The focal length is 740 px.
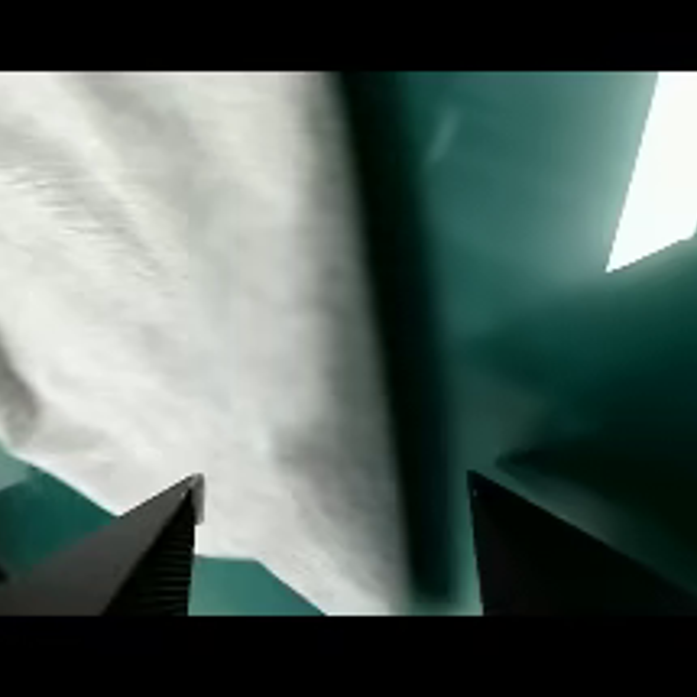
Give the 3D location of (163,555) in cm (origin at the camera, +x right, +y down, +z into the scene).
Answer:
(-3.5, 3.9, 13.6)

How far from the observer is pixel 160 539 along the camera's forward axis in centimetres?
13.2

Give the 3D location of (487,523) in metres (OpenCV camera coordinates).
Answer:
(0.028, 0.035, 0.149)

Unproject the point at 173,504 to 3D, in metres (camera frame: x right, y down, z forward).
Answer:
(-0.035, 0.031, 0.145)

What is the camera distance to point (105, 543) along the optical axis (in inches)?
4.90

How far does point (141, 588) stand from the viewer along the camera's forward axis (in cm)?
12.4

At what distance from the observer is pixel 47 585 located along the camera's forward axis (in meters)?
0.108

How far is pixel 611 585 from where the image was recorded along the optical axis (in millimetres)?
112

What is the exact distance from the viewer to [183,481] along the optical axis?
0.157 m

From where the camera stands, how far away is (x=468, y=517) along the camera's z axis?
174 mm

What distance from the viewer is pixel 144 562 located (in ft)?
0.406

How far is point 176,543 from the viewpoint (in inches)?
5.68
